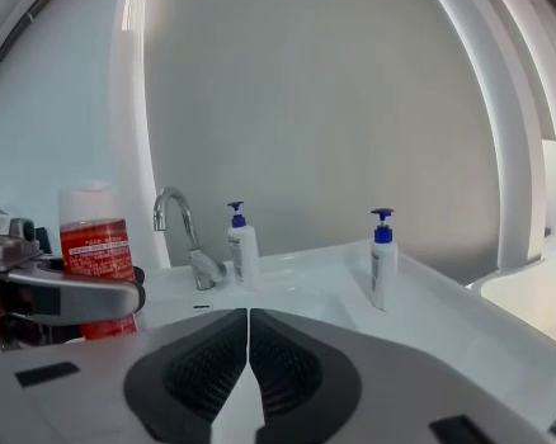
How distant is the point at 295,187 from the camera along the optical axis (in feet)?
1.951

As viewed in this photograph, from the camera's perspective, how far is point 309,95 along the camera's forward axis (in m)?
0.542

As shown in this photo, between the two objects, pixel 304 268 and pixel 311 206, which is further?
pixel 311 206

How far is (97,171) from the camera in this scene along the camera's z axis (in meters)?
0.440

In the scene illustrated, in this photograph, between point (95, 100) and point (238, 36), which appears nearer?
point (95, 100)

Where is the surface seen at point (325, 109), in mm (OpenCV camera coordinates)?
(159, -354, 552)

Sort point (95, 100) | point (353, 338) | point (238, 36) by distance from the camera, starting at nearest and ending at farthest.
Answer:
point (353, 338) < point (95, 100) < point (238, 36)

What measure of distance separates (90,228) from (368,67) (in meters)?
0.822

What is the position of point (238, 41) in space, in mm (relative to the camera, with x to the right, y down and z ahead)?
(-122, -629, 497)

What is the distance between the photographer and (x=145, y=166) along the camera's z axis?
56.4 centimetres

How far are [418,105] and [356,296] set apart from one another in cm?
68.4

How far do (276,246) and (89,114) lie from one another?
78.6 cm

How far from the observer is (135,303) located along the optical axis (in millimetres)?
110

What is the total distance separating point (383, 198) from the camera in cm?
60.6

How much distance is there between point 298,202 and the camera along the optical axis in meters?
0.604

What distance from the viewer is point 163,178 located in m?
0.583

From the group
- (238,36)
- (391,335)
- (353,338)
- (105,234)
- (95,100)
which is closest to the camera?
(353,338)

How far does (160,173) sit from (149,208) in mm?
133

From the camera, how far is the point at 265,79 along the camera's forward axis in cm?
52.9

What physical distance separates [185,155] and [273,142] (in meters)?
0.295

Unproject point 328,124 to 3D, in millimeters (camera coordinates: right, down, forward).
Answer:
(164, -304, 561)

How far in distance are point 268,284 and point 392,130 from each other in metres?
0.624

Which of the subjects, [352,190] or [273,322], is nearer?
[273,322]
